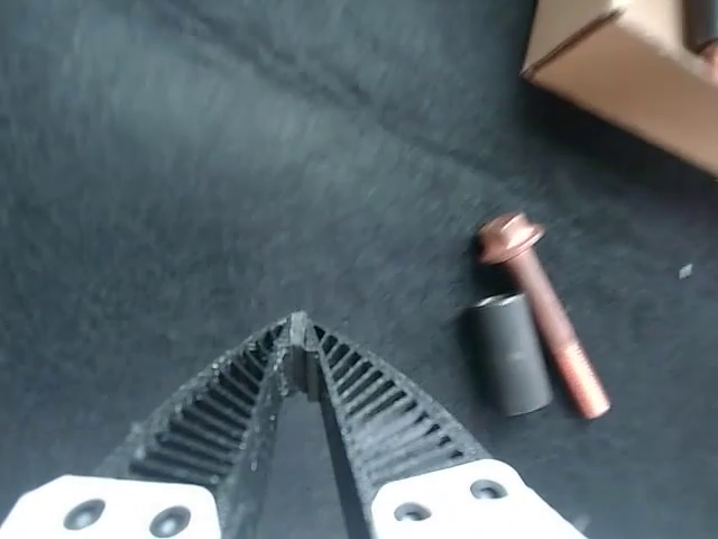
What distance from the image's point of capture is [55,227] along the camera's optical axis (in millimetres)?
124

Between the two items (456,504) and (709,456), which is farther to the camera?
(709,456)

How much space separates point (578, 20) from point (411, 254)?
0.275 ft

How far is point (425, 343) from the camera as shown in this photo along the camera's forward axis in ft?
0.500

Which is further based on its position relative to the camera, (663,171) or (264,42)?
(663,171)

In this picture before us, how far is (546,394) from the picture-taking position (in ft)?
0.489

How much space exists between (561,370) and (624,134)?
0.292 feet

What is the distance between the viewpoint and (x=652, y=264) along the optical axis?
180 mm

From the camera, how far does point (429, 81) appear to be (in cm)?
16.2

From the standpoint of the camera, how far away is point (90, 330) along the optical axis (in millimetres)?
124

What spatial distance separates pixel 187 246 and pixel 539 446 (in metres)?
0.123

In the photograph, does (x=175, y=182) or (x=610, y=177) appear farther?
(x=610, y=177)

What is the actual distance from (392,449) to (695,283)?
157 millimetres

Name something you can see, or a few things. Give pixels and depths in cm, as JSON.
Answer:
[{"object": "black table", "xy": [168, 168], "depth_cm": 13.4}, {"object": "loose bolt", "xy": [544, 320], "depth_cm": 15.8}]

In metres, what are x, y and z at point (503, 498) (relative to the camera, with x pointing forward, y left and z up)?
(0.076, -0.023, -0.035)

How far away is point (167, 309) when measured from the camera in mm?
130

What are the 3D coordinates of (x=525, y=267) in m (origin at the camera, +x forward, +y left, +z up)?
(0.154, -0.053, -0.002)

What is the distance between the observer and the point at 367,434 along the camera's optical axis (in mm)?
90
